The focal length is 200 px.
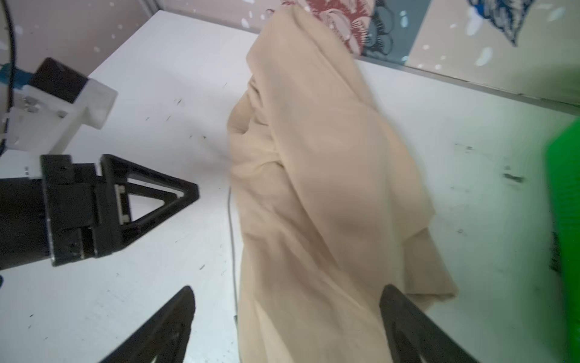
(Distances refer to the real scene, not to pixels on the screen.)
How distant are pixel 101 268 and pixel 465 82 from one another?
2.115ft

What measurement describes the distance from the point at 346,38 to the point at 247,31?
0.241m

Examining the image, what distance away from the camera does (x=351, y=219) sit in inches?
8.72

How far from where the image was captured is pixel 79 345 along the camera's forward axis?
23.6 cm

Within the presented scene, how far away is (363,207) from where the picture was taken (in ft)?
0.740

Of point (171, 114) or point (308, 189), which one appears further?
point (171, 114)

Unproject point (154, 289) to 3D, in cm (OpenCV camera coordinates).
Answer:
(-16.9, 13.0, 25.4)

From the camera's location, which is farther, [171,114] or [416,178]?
[171,114]

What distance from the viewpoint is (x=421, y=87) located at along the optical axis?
1.160 ft

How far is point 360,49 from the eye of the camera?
41.6 cm

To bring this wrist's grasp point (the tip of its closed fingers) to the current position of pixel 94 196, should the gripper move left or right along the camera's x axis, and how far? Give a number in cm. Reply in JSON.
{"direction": "left", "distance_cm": 13.1}

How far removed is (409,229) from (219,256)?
0.240m

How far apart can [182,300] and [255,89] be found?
26.9 centimetres

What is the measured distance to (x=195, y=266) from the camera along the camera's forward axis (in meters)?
0.262

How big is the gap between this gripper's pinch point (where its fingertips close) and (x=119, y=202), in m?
0.140

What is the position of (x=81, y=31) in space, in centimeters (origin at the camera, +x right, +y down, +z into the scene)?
(-45.5, -30.2, 44.5)

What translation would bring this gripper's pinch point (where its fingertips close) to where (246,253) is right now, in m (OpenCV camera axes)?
(-0.046, 0.028, 0.133)

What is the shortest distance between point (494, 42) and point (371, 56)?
0.188 m

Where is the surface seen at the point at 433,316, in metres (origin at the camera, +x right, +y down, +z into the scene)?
(0.160, 0.142, 0.225)

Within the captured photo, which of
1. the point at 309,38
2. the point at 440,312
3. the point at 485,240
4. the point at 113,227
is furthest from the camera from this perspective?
the point at 309,38

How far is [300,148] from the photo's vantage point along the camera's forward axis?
0.815 ft

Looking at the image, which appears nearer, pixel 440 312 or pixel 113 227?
pixel 113 227

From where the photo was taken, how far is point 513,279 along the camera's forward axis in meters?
0.233

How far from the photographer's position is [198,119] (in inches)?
14.11

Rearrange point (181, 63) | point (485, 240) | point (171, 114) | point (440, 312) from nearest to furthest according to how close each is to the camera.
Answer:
point (440, 312) < point (485, 240) < point (171, 114) < point (181, 63)

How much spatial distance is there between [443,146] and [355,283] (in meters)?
0.242

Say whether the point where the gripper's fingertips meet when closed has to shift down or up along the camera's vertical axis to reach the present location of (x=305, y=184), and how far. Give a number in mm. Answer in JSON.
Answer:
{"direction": "up", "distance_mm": 44}
